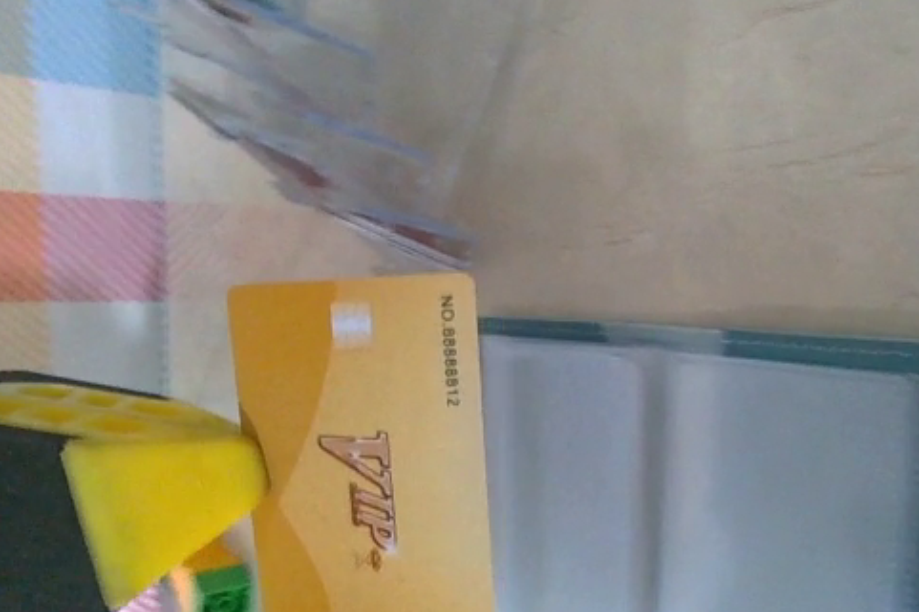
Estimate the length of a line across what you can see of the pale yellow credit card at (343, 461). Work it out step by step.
Actual span ≈ 4.9 cm
Endpoints: (267, 466), (483, 452)
Apparent span = sqrt((483 - 267)^2 + (466 - 452)^2) = 216 px
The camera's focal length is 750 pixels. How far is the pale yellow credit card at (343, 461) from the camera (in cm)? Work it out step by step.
Distance from the camera = focal length * actual span / apparent span = 750 * 4.9 / 216 = 17.0 cm
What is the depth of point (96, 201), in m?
0.626
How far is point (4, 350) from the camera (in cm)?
60.5
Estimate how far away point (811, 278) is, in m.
0.157
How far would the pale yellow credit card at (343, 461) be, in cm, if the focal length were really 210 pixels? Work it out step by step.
Distance from the camera = focal length * actual span / apparent span = 210 * 4.9 / 216 = 4.8 cm
